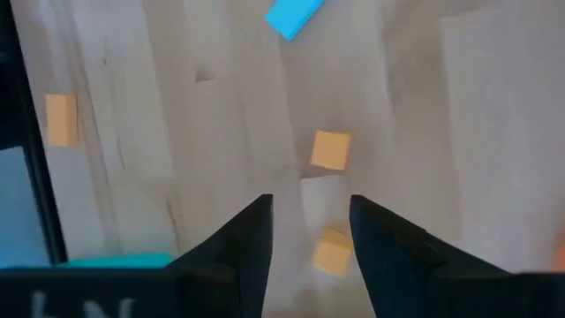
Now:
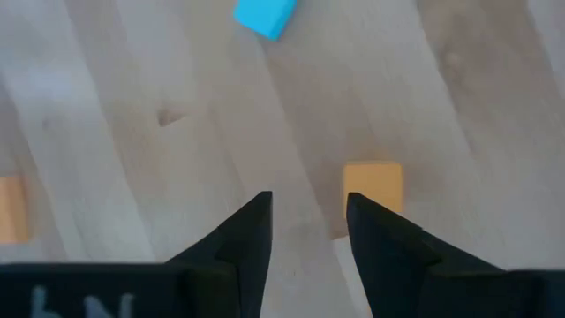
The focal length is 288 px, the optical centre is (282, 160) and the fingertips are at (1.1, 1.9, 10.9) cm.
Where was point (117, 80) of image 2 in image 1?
[168, 40]
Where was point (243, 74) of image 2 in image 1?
[263, 59]
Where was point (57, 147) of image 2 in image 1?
[111, 81]
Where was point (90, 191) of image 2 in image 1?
[133, 120]
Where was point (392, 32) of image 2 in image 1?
[363, 51]
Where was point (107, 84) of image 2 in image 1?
[159, 41]
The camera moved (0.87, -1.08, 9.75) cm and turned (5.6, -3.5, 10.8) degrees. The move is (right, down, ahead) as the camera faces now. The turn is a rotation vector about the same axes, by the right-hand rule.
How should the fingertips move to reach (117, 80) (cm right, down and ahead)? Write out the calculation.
In image 1: (168, 40)
Lens distortion: small
Corrected for the turn = (168, 40) rotated by (-5.6, 3.5, -10.8) degrees = (174, 94)
Parallax in x = 174 − 117 = 57 px
Pixels from centre = 174 − 282 = -108 px
Depth = (focal length × move right − pixels from centre × move ahead) ÷ parallax = (288 × 0.87 − (-108) × 9.75) ÷ 57 = (250.56 − (-1053)) ÷ 57 = 1303.56 ÷ 57 = 22.9 cm
Right of the camera = (x − centre x) × depth ÷ focal length = (117 − 282) × 22.9 ÷ 288 = -13.1 cm
Down from the camera = (y − centre y) × depth ÷ focal length = (80 − 160) × 22.9 ÷ 288 = -6.4 cm
From the fingertips = (right, down, depth) − fingertips = (-13.1, -6.4, 22.9) − (1.1, 1.9, 10.9) = (-14.2, -8.3, 12.0) cm
Between the fingers? no
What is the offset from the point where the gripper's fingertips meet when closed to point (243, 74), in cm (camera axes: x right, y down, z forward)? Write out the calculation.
In image 1: (263, 59)
Lens distortion: small
Corrected for the turn = (263, 59) rotated by (-5.6, 3.5, -10.8) degrees = (265, 93)
Parallax in x = 265 − 243 = 22 px
Pixels from centre = 265 − 282 = -17 px
Depth = (focal length × move right − pixels from centre × move ahead) ÷ parallax = (288 × 0.87 − (-17) × 9.75) ÷ 22 = (250.56 − (-165.75)) ÷ 22 = 416.31 ÷ 22 = 18.9 cm
Right of the camera = (x − centre x) × depth ÷ focal length = (243 − 282) × 18.9 ÷ 288 = -2.6 cm
Down from the camera = (y − centre y) × depth ÷ focal length = (74 − 160) × 18.9 ÷ 288 = -5.6 cm
From the fingertips = (right, down, depth) − fingertips = (-2.6, -5.6, 18.9) − (1.1, 1.9, 10.9) = (-3.7, -7.5, 8.0) cm
Between the fingers? no
